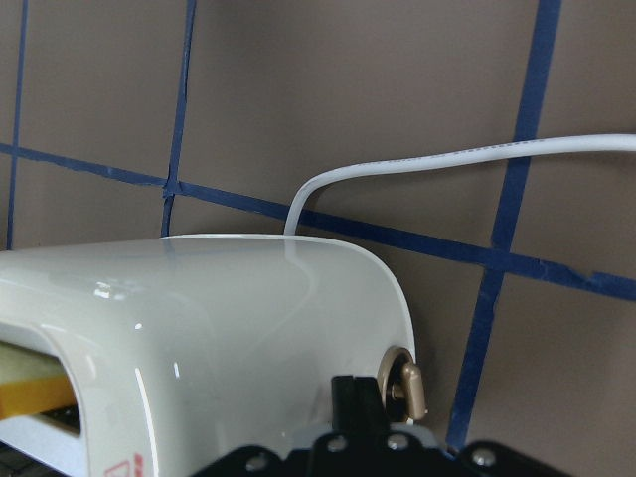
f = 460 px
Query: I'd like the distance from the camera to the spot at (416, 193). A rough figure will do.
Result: I'd say 25 centimetres.
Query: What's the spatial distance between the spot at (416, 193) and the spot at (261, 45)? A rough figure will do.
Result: Straight line: 15 centimetres.
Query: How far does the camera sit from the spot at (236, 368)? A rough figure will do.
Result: Around 15 centimetres.
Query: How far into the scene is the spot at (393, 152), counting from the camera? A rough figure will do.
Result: The camera is 26 centimetres from the spot at (393, 152).
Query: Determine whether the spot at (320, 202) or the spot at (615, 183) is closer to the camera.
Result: The spot at (615, 183) is closest.
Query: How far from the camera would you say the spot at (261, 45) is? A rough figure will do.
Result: 30 centimetres.
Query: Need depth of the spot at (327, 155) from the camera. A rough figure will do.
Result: Approximately 28 centimetres.
